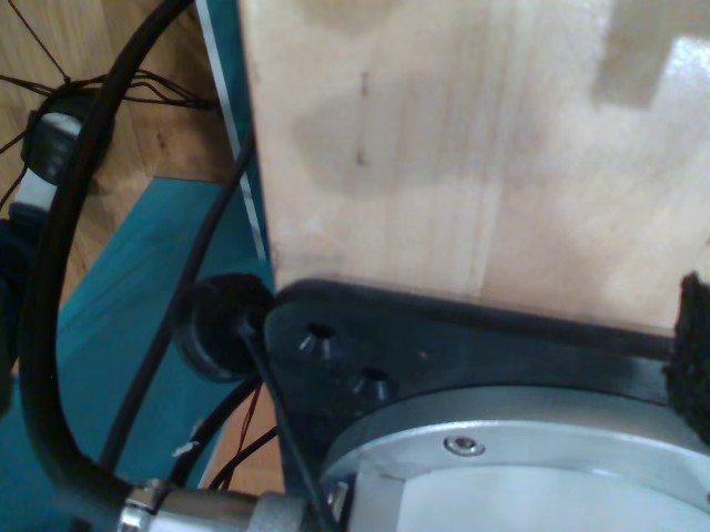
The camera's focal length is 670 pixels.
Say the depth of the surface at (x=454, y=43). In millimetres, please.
The surface at (x=454, y=43) appears at a camera distance of 93 mm.
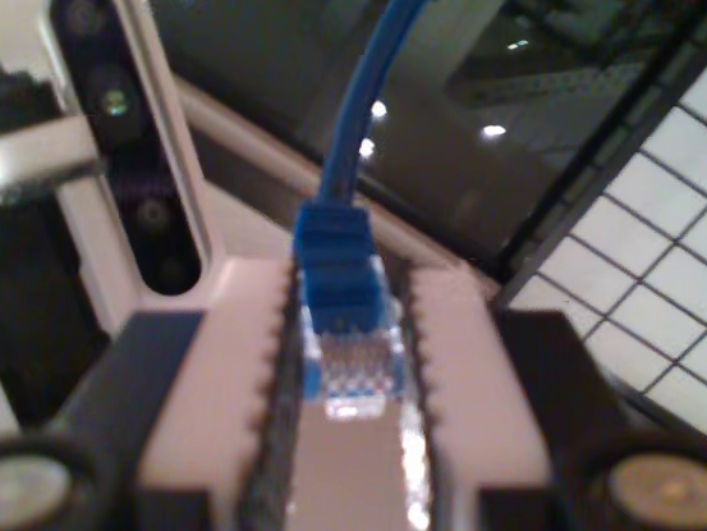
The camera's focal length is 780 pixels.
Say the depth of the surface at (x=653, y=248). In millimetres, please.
The surface at (x=653, y=248) appears at a camera distance of 2255 mm.
